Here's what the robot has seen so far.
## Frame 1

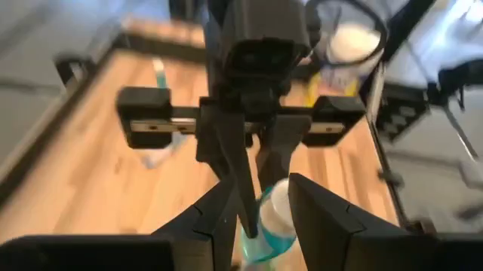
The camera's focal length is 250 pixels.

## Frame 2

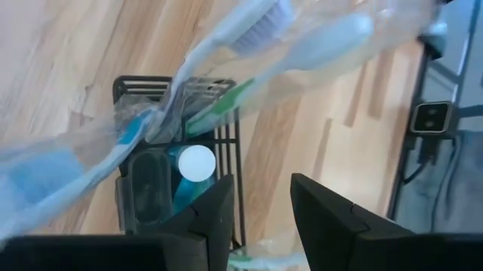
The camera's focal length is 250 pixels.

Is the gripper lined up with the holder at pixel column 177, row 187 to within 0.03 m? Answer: no
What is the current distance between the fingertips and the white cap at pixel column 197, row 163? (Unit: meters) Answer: 0.050 m
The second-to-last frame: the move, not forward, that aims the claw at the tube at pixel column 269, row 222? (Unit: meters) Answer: 0.002 m right, then 0.020 m down
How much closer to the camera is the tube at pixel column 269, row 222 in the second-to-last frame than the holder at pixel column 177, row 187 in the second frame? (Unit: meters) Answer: 0.033 m
